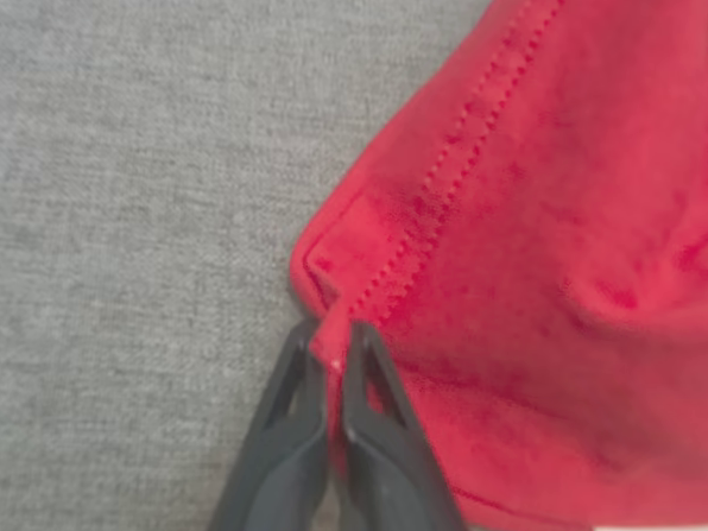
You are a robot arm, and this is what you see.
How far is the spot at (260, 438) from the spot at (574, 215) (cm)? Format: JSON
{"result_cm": 5.8}
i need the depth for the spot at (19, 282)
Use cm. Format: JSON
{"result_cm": 9.2}
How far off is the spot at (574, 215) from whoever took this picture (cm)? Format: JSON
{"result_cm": 9.1}
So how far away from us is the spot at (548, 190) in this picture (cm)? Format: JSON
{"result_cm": 9.4}
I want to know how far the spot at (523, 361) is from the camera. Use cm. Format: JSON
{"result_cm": 9.2}
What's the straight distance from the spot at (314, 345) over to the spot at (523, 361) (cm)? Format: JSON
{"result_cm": 3.3}
